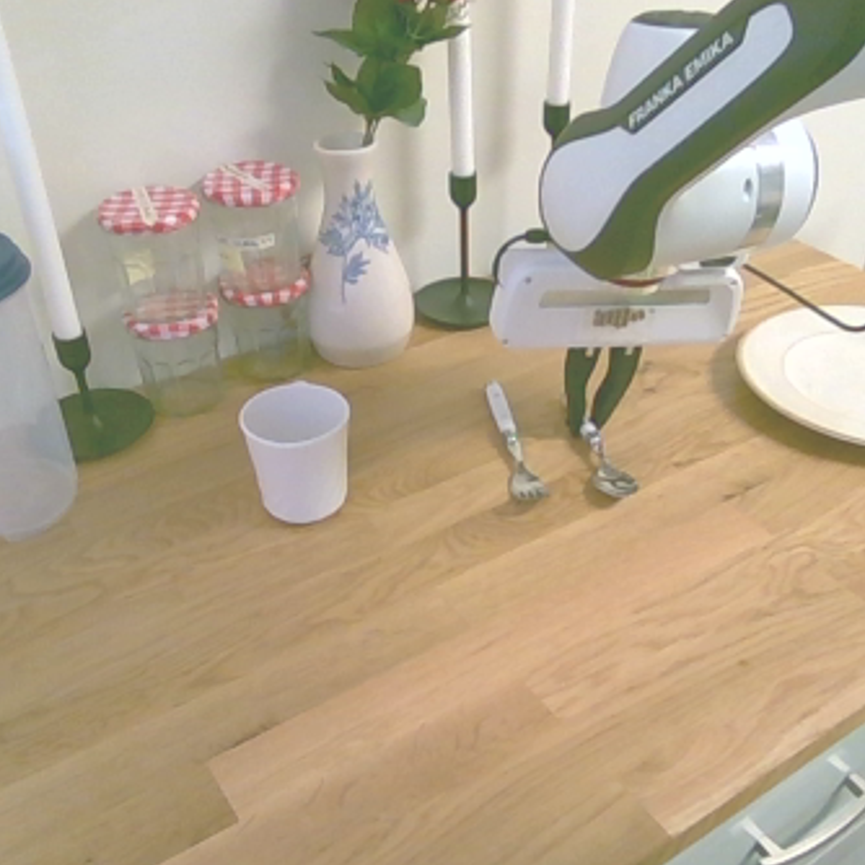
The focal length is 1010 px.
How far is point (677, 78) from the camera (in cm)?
52.5
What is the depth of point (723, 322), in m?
0.818
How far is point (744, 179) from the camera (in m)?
0.607
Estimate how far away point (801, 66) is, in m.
0.466
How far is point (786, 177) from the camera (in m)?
0.618
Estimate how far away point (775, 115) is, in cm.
49.5
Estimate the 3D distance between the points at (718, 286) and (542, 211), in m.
0.222
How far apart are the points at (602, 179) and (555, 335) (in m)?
0.227
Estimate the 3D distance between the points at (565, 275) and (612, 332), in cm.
7.1
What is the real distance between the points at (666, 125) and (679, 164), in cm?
2.2
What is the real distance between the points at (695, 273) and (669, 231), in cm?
18.5
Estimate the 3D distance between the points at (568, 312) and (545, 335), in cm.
2.6
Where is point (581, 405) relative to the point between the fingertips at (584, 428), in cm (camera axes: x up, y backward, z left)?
1.8, 3.2, 0.7
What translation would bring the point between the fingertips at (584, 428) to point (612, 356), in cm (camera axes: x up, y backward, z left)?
5.8, 5.1, -1.7
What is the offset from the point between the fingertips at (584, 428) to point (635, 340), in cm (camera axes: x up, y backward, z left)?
6.8, 7.7, -3.1
